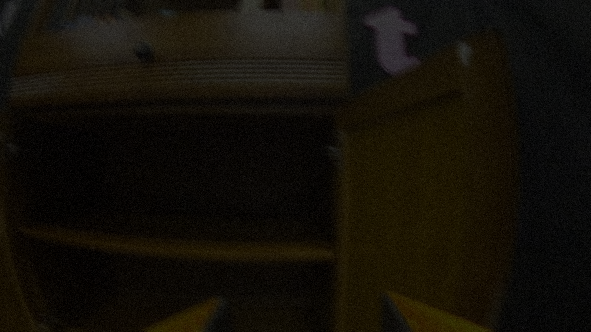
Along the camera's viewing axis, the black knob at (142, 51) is 39 centimeters out.
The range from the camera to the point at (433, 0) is 106 centimeters.
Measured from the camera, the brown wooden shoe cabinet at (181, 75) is 41 centimeters away.
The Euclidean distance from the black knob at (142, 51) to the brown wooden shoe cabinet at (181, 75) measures 7 centimeters.
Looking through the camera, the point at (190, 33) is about 42 centimeters away.
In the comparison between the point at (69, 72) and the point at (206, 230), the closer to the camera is the point at (69, 72).
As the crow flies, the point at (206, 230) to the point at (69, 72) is 42 centimeters.
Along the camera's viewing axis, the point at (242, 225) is 66 centimeters out.
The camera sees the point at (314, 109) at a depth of 44 centimeters.
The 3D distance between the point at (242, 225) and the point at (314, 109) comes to 35 centimeters.
